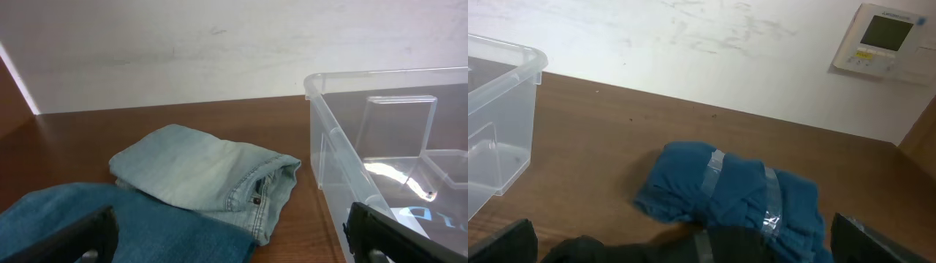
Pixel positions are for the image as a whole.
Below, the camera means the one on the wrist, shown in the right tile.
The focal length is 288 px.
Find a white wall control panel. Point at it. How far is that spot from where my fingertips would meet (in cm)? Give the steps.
Where the fingertips would meet: at (671, 234), depth ≈ 9.5 cm
White wall control panel: at (885, 43), depth ≈ 54.3 cm
Ahead = object depth - fingertip depth = 54.3 - 9.5 = 44.8 cm
Right of the fingertips ≈ 40.9 cm
Down from the fingertips ≈ -19.9 cm
Total distance = √(ahead² + right² + down²) = √(44.8² + 40.9² + (-19.9)²) = 63.8 cm
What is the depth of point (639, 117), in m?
0.523
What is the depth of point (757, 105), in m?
0.632
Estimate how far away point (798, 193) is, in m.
0.317
